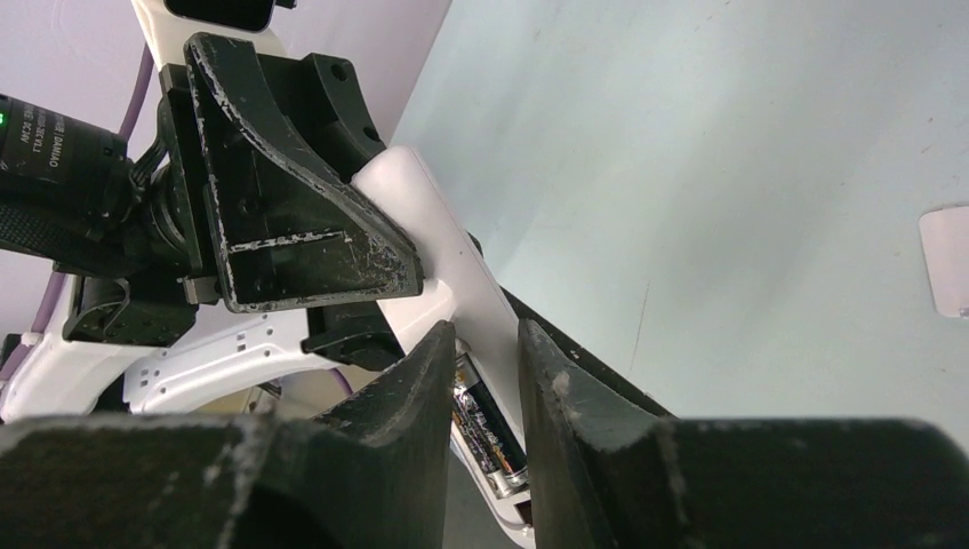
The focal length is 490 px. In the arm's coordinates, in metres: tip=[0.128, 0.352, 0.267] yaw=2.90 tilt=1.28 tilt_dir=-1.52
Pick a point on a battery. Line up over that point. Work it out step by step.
Battery: pixel (479, 420)
Going straight down, the gripper lands at: (498, 334)
Error right in the picture ≈ -0.010 m
Error up in the picture ≈ -0.025 m
Picture right, in the arm's axes = (cos(yaw), sin(yaw)) = (cos(2.90), sin(2.90)) = (-0.971, 0.239)
Picture up, in the arm's axes = (-sin(yaw), cos(yaw)) = (-0.239, -0.971)
Move = error right · picture right + error up · picture up = -0.010 · (-0.971, 0.239) + (-0.025) · (-0.239, -0.971) = (0.016, 0.022) m
Target = tip + move = (0.128, 0.352) + (0.016, 0.022) = (0.144, 0.374) m
Length of the move = √(0.016² + 0.022²) = 0.027 m
Lined up to begin with (within 0.02 m)? 0.027 ≥ 0.02, so no
